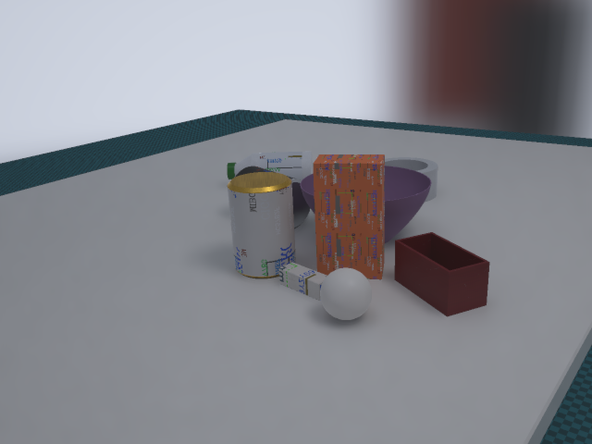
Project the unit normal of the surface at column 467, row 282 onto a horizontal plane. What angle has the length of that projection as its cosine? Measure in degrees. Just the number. 0
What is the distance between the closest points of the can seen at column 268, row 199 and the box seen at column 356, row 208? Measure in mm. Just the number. 30
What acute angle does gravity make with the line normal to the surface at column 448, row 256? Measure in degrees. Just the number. 90
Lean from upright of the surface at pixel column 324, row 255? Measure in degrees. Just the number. 0
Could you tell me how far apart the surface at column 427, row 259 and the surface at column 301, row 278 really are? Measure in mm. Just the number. 136
